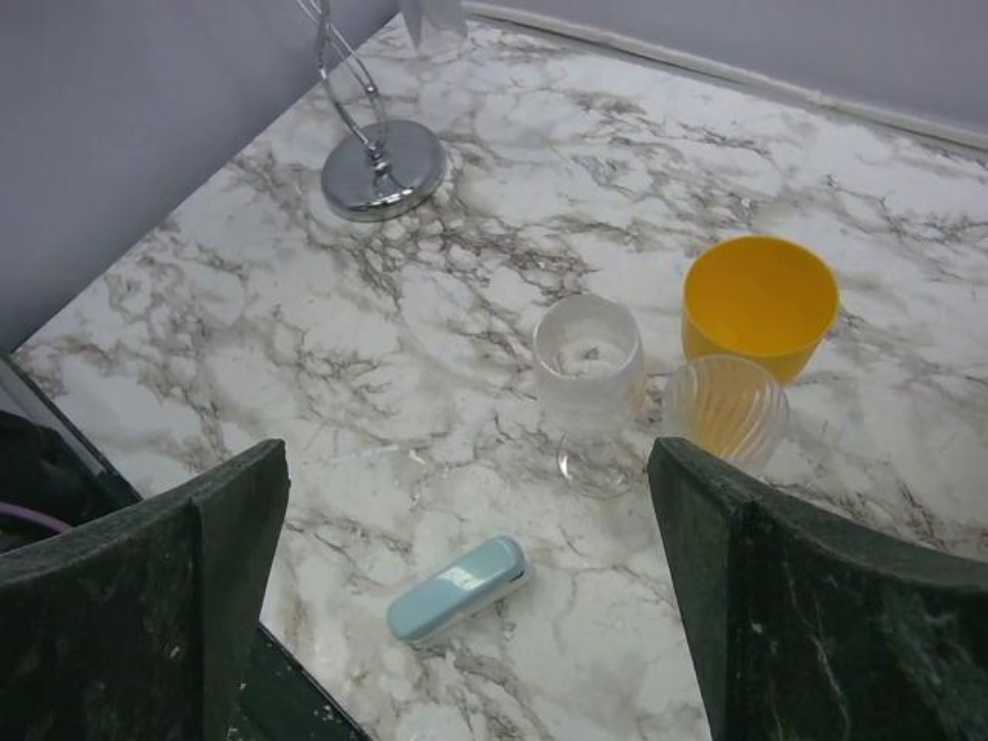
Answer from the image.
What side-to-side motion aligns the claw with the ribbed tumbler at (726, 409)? Close to 11.9 centimetres right.
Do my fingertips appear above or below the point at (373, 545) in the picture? The fingertips appear above the point at (373, 545) in the picture.
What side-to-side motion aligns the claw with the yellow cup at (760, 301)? Close to 17.3 centimetres right.
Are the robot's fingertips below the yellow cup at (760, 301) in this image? Yes.
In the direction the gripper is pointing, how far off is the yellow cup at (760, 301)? 19.0 centimetres ahead.
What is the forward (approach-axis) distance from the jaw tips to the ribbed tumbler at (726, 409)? 9.1 centimetres forward.
